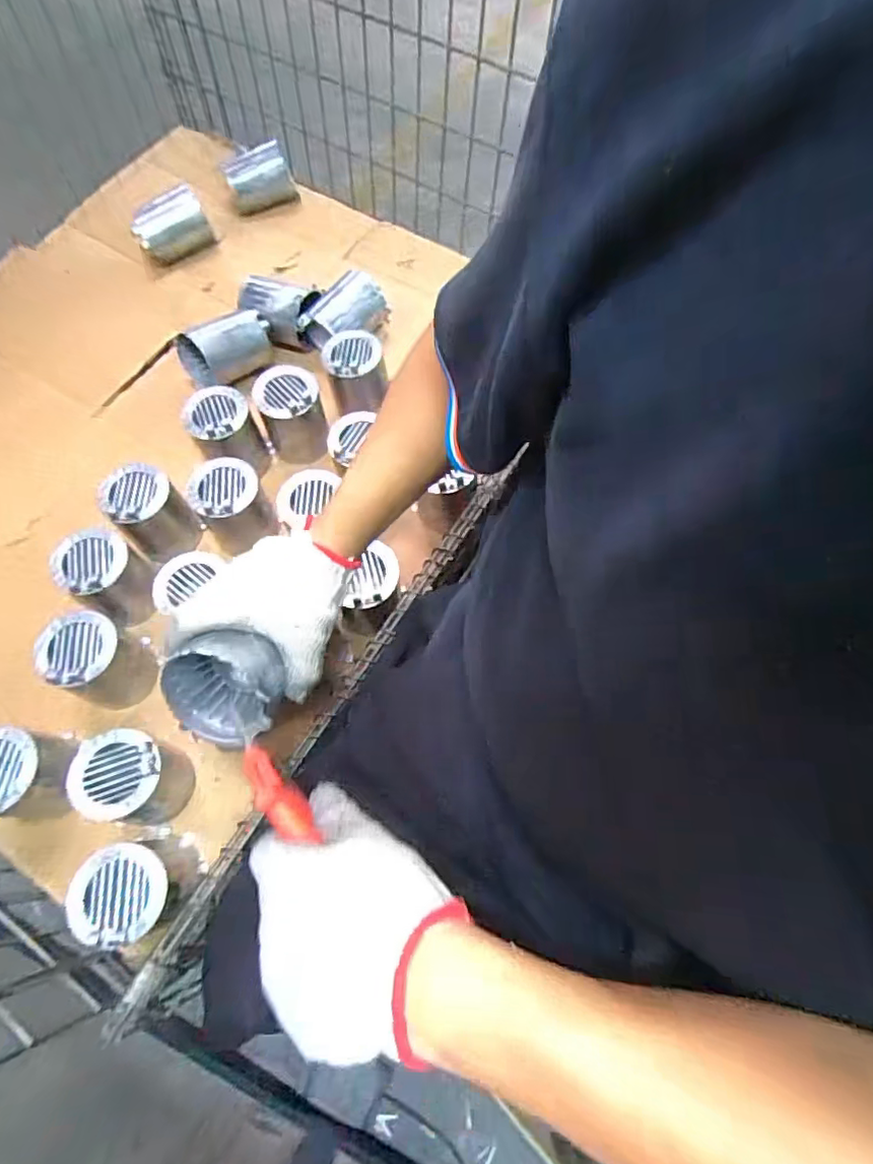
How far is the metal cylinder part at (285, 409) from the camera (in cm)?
83.6
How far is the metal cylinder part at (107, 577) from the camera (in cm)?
72.4
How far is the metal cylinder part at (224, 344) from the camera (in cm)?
89.8
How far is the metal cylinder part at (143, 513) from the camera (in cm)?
77.0
